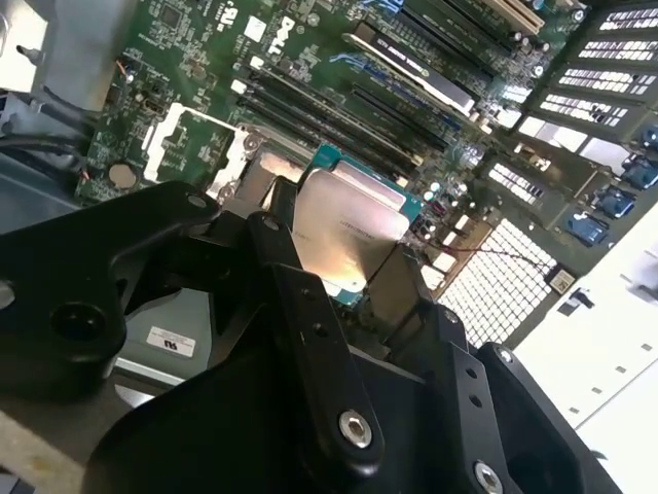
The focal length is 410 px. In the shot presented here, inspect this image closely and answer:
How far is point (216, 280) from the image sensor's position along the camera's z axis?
10.4cm

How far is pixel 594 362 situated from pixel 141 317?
1.684 ft

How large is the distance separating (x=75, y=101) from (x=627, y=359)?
0.647 m

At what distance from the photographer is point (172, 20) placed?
0.281 m

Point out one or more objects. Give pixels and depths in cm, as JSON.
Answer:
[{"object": "cpu", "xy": [343, 232], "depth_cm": 14.2}]

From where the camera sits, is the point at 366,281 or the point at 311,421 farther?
the point at 366,281

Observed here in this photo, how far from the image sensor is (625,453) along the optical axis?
23.10 inches

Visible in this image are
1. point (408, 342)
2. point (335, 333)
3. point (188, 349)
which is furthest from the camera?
point (188, 349)

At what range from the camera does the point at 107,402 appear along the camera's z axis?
61 mm

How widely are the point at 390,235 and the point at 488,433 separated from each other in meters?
0.081

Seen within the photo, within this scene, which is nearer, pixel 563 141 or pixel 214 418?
pixel 214 418

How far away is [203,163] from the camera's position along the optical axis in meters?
0.327

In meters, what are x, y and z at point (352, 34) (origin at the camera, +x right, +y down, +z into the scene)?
(0.014, -0.122, 0.232)

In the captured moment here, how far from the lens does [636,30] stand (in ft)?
0.842

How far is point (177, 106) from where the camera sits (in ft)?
0.907

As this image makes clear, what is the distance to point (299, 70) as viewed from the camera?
11.84 inches

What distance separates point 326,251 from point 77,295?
3.60 inches

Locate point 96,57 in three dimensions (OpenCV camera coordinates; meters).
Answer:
(-0.174, -0.142, 0.301)
